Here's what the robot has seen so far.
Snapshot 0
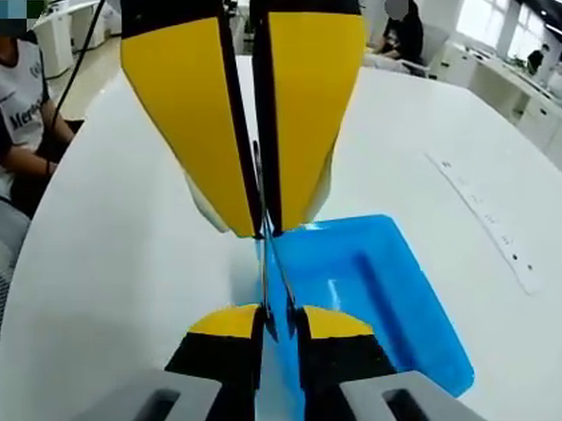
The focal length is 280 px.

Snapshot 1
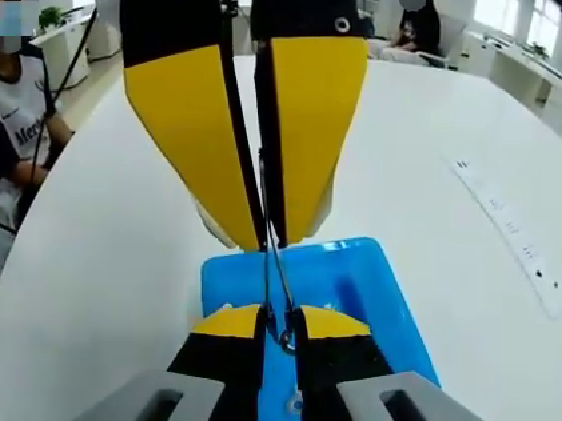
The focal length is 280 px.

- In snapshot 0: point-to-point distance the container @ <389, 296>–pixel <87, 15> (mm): 4346
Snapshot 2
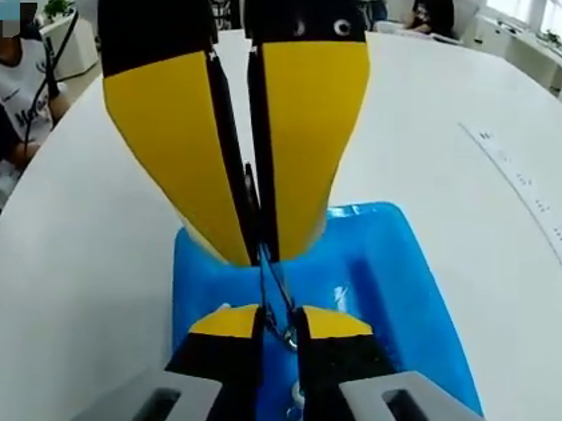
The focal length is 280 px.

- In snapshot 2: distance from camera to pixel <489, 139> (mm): 293
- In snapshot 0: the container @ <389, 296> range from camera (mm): 233
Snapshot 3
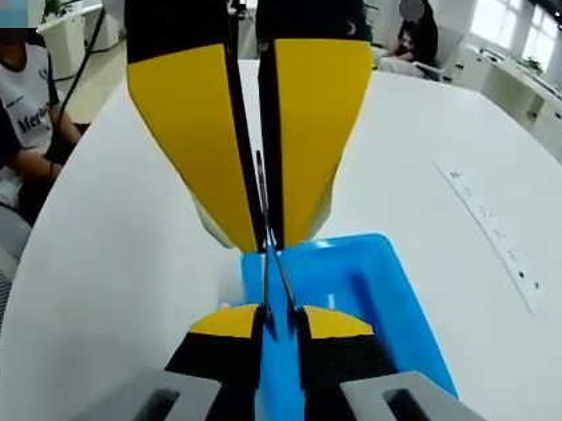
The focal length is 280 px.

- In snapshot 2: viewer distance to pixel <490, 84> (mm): 435
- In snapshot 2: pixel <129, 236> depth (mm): 197
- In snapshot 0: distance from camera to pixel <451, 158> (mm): 438
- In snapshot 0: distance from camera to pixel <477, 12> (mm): 2931
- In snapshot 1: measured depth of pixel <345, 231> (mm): 266
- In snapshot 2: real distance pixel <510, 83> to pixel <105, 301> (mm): 836
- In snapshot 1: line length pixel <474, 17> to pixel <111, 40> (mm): 5456
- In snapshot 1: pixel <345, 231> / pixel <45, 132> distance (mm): 847
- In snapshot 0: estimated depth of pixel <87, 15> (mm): 2415
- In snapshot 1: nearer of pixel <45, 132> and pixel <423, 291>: pixel <423, 291>
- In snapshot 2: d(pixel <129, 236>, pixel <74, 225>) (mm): 62
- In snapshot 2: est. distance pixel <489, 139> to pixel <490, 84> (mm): 280
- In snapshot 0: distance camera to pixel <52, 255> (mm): 210
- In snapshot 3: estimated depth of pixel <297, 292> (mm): 239
